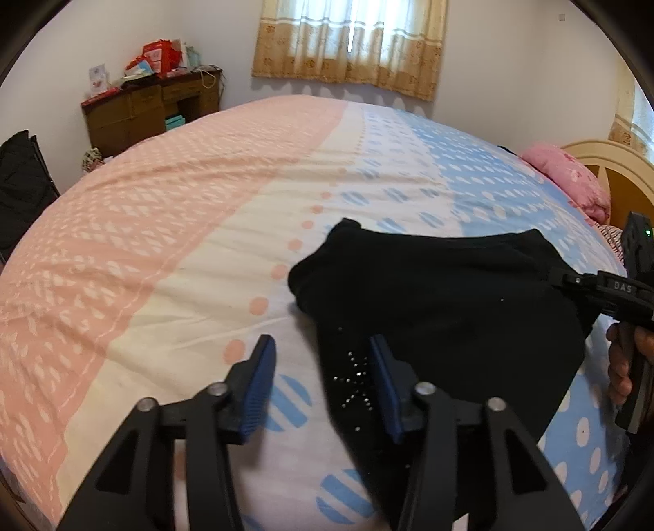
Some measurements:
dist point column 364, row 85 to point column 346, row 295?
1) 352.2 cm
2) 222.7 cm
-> 2)
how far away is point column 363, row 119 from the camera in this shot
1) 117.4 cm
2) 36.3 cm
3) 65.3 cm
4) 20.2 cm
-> 3)
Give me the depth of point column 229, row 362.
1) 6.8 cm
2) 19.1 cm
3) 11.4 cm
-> 3)
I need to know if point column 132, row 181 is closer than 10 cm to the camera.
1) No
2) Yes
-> 1)
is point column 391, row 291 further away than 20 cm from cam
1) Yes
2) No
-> 2)
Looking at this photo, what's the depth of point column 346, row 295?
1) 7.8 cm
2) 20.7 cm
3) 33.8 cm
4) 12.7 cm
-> 4)
